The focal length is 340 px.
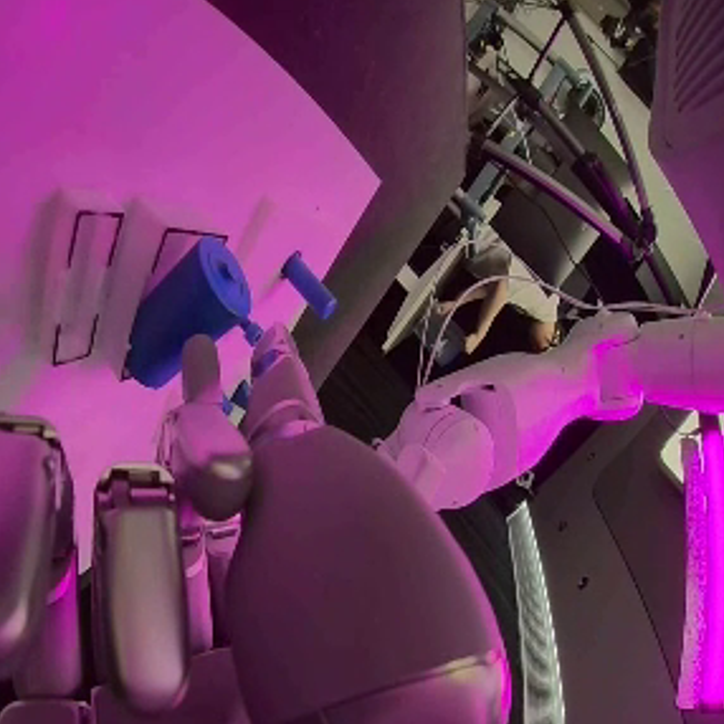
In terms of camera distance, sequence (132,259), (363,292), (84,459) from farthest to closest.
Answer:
(363,292) > (84,459) > (132,259)

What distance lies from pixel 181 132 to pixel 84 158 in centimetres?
3.8

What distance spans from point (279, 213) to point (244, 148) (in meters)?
0.059

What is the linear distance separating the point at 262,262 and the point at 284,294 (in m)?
0.063

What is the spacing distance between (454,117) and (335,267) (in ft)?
0.710

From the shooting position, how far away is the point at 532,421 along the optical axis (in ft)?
1.218

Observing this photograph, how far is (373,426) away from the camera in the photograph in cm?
194.0

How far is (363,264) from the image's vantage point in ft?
1.494

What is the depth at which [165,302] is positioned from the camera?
0.116 meters

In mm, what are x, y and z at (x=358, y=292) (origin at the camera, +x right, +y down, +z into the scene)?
(-4, -85, 530)

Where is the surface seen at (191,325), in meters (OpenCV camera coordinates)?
(-0.064, -0.013, 0.120)

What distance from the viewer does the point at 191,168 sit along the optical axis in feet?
0.398

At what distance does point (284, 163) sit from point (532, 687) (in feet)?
8.365

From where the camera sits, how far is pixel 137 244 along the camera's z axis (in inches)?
3.98

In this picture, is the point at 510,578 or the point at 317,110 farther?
the point at 510,578

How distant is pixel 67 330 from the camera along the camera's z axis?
0.092 metres

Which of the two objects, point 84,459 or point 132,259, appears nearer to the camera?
point 132,259

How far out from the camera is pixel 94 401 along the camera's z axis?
139 millimetres

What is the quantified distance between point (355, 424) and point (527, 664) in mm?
1774

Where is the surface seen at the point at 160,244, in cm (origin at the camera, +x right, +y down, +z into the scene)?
(-7.0, -3.7, 10.7)

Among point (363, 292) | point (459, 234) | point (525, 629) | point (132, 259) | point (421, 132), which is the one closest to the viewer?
point (132, 259)

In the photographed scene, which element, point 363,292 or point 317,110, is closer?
point 317,110

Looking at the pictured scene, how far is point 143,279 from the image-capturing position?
0.111 metres
